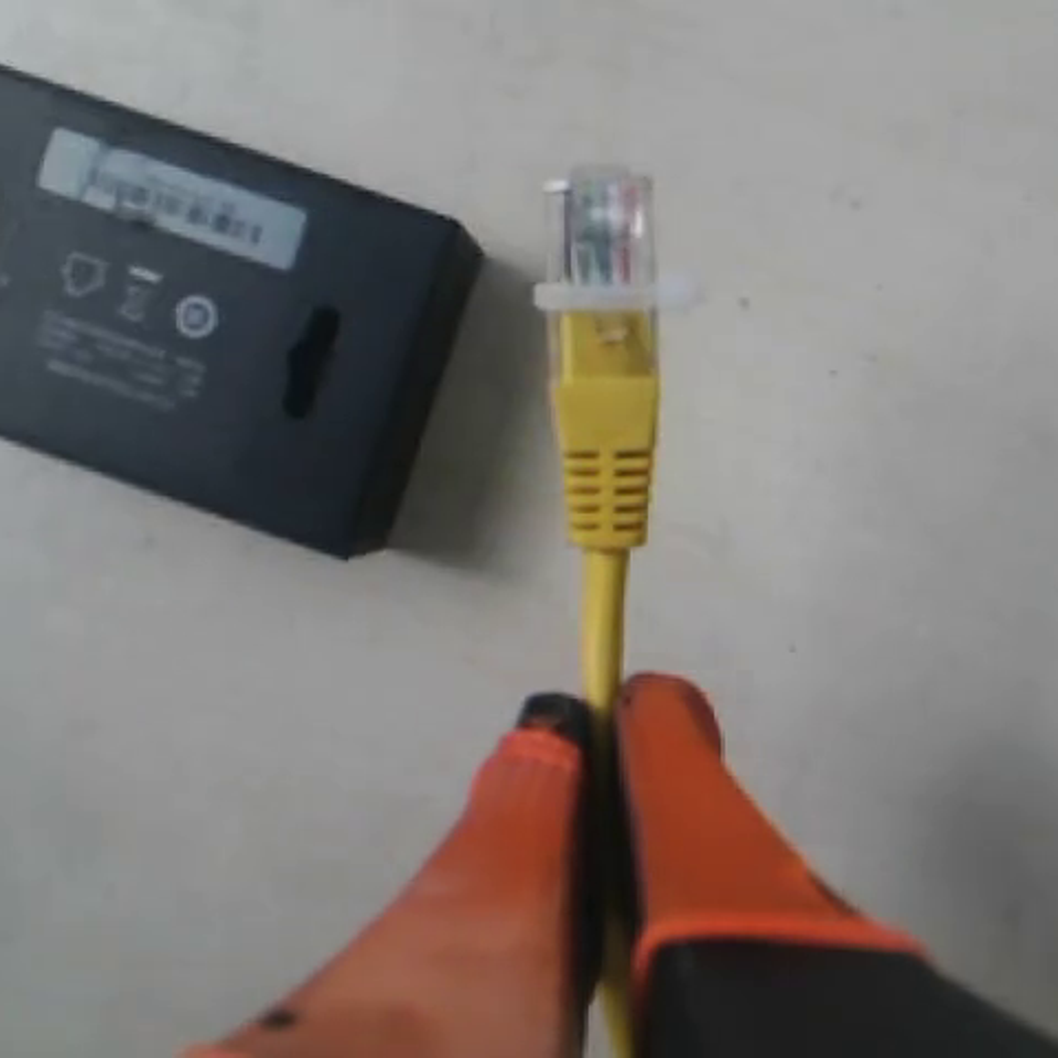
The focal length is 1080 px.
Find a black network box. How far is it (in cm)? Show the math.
Position in the image: (175, 298)
Endpoints: (106, 475), (220, 139)
Apparent size = √((220 - 106)² + (475 - 139)²) = 355 px
Physical size ≈ 5.2 cm
Depth = focal length · physical size / apparent size = 1080 · 5.2 / 355 = 15.8 cm
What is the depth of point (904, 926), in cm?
17.7
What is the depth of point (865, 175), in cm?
17.9
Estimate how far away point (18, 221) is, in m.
0.161
